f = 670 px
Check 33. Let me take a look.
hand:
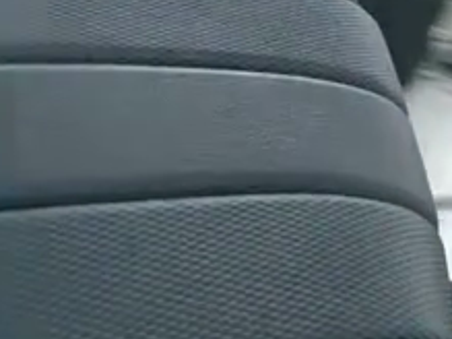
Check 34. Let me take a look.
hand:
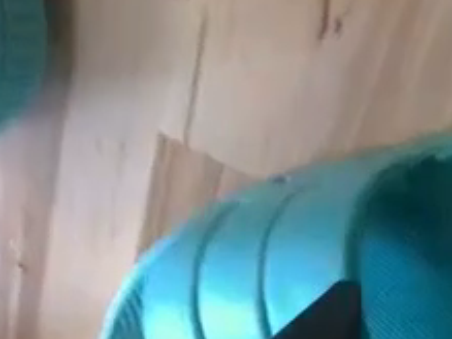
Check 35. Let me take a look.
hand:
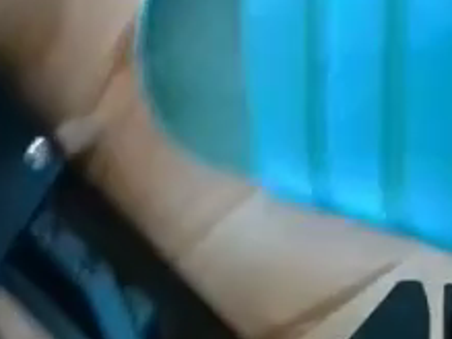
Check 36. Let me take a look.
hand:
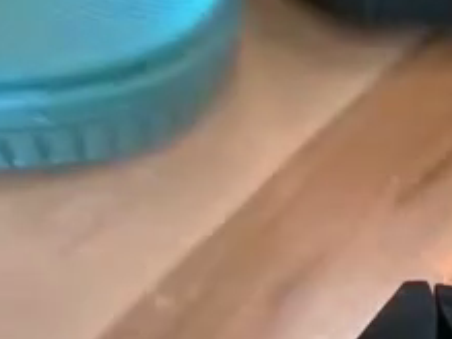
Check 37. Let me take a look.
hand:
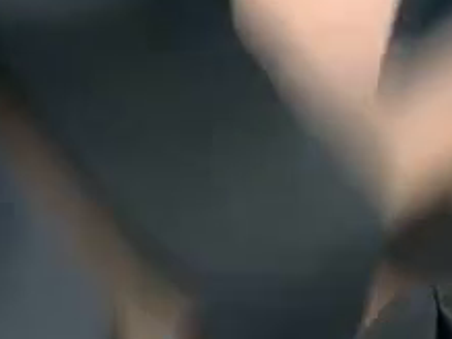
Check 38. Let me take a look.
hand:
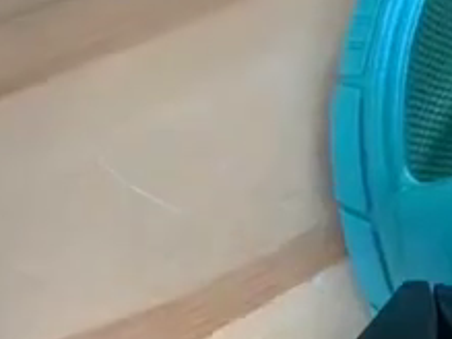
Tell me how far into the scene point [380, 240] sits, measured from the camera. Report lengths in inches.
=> 4.7
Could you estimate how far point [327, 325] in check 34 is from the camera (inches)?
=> 3.3
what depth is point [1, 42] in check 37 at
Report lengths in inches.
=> 9.3
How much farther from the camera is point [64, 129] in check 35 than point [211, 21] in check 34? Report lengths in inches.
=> 4.4
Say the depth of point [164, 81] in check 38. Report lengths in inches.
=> 4.8
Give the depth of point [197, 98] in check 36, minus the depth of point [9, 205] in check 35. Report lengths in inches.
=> -6.6
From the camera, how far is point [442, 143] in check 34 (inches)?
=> 5.7
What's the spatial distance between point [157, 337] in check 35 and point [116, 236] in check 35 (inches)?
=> 1.8
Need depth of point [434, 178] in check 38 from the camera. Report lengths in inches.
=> 4.9
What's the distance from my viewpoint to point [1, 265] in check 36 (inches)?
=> 4.7
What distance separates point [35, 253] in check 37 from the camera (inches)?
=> 7.7
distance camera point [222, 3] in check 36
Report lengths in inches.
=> 4.7
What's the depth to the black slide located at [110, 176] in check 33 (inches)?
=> 3.3
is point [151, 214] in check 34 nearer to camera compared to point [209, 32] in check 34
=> No.
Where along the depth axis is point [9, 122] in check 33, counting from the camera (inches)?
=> 3.4
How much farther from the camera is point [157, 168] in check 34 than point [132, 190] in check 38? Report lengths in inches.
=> 3.2
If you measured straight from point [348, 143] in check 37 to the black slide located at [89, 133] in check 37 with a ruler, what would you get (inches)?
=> 3.3
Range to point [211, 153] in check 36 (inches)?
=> 5.2
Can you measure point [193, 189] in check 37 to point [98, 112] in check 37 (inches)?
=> 1.6
